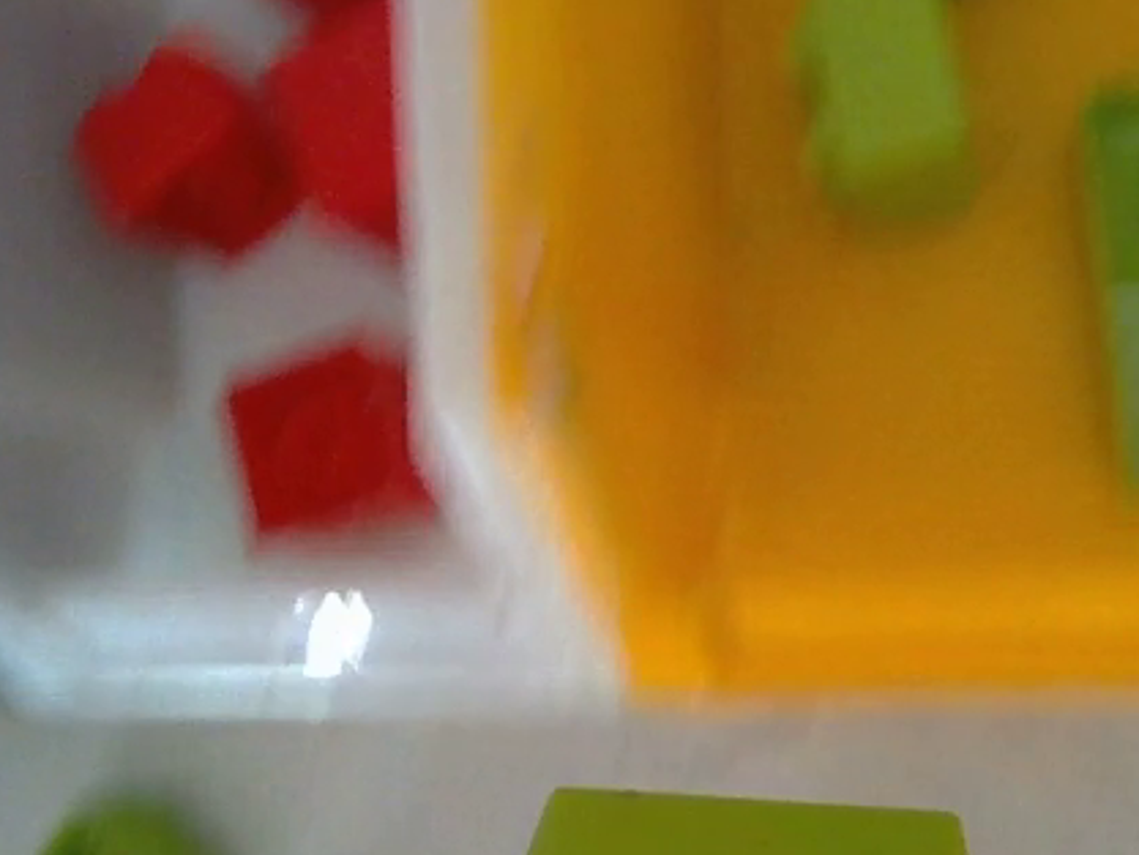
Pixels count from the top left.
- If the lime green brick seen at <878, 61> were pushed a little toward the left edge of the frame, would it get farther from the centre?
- no
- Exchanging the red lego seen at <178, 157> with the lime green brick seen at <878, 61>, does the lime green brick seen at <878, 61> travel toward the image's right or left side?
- left
